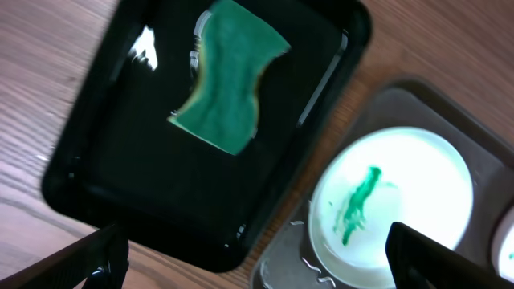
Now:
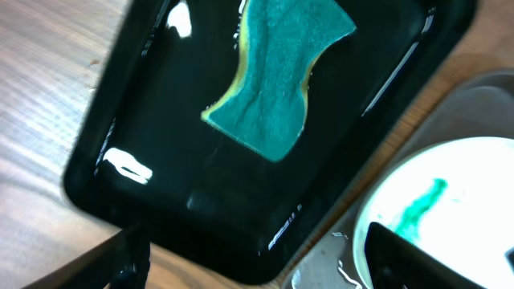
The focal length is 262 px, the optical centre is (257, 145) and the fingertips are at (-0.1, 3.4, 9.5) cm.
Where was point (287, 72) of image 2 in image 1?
[238, 80]
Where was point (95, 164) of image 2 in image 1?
[70, 169]
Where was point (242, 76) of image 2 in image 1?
[202, 85]
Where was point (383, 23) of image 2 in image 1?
[311, 42]
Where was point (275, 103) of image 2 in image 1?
[230, 106]
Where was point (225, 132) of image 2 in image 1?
[190, 132]
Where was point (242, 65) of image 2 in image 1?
[202, 76]
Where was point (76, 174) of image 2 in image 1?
[53, 180]
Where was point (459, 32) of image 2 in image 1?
[363, 46]
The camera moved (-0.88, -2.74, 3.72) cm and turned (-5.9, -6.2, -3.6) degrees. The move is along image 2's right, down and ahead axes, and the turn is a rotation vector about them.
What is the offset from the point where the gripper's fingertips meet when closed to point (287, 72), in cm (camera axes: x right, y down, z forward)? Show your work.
Same point in image 1: (238, 80)
Lens distortion: small
Corrected for the turn = (238, 80) rotated by (5.9, 6.2, 3.6) degrees = (271, 50)
Disparity in y = 50 − 72 = -22 px
Pixels from centre = 50 − 145 = -95 px
Depth = (focal length × move down − pixels from centre × move ahead) ÷ disparity = (262 × (-2.74) − (-95) × 3.72) ÷ (-22) = (-717.88 − (-353.4)) ÷ (-22) = -364.48 ÷ (-22) = 16.6 cm
Right of the camera = (x − centre x) × depth ÷ focal length = (287 − 257) × 16.6 ÷ 262 = 1.9 cm
Down from the camera = (y − centre y) × depth ÷ focal length = (72 − 145) × 16.6 ÷ 262 = -4.6 cm
From the fingertips = (right, down, depth) − fingertips = (1.9, -4.6, 16.6) − (-0.1, 3.4, 9.5) = (2.0, -8.0, 7.1) cm
Would closing now pinch that exact spot? no
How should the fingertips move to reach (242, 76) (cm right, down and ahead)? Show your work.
Same point in image 1: (202, 85)
Lens distortion: small
Corrected for the turn = (202, 85) rotated by (5.9, 6.2, 3.6) degrees = (235, 54)
Disparity in y = 54 − 76 = -22 px
Pixels from centre = 54 − 145 = -91 px
Depth = (focal length × move down − pixels from centre × move ahead) ÷ disparity = (262 × (-2.74) − (-91) × 3.72) ÷ (-22) = (-717.88 − (-338.52)) ÷ (-22) = -379.36 ÷ (-22) = 17.2 cm
Right of the camera = (x − centre x) × depth ÷ focal length = (242 − 257) × 17.2 ÷ 262 = -1.0 cm
Down from the camera = (y − centre y) × depth ÷ focal length = (76 − 145) × 17.2 ÷ 262 = -4.5 cm
From the fingertips = (right, down, depth) − fingertips = (-1.0, -4.5, 17.2) − (-0.1, 3.4, 9.5) = (-0.9, -7.9, 7.7) cm
Would closing now pinch that exact spot? no
